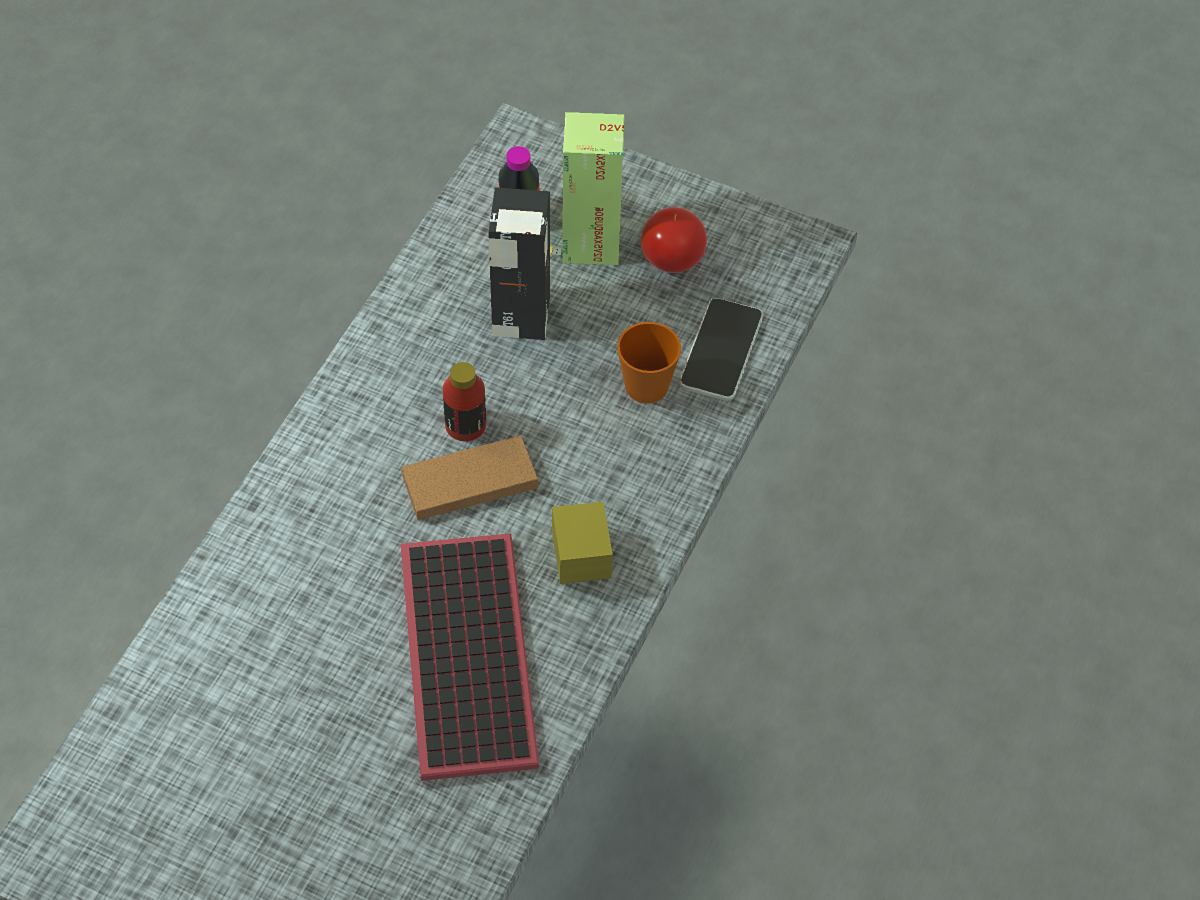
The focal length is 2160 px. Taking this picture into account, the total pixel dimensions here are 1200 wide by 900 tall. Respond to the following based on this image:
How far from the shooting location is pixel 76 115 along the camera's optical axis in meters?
3.988

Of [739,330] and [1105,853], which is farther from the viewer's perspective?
[1105,853]

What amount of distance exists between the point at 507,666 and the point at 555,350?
1.509 ft

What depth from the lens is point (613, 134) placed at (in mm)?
2624

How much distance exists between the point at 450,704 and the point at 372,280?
1.517m

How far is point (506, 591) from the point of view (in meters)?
2.483

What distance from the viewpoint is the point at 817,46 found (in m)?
4.124

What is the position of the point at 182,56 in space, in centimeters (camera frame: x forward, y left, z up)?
(407.7, 78.9, 74.4)

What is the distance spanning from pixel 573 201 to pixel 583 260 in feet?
0.378

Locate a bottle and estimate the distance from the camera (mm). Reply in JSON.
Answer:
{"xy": [464, 403], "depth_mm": 2558}

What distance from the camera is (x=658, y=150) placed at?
396.6 centimetres

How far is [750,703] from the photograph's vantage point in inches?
130.96

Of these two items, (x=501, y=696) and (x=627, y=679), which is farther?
(x=627, y=679)

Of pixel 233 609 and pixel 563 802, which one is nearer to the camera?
pixel 233 609

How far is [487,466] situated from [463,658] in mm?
259

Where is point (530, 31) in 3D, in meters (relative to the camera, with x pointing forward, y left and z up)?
(4.132, 0.133, 0.802)

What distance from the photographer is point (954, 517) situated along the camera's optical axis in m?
3.526

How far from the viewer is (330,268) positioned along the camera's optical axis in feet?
12.450
